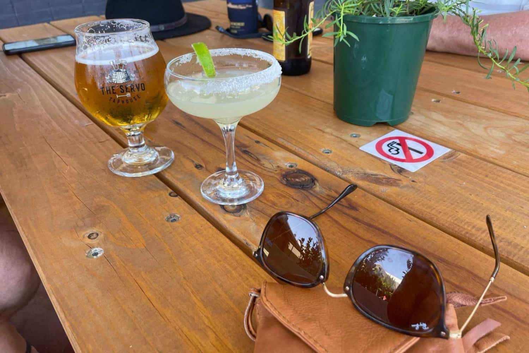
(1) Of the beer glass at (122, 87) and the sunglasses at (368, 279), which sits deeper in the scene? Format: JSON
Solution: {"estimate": "beer glass"}
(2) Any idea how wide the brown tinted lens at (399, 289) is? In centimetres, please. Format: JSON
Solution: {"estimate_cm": 5.0}
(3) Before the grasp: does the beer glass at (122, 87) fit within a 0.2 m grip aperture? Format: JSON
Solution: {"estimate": true}
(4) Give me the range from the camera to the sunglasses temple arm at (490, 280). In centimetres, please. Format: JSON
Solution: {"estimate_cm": 40.4}
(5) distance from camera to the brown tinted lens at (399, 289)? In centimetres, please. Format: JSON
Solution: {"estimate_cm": 40.2}
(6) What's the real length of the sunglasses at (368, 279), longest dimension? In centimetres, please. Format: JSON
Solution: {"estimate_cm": 15.0}
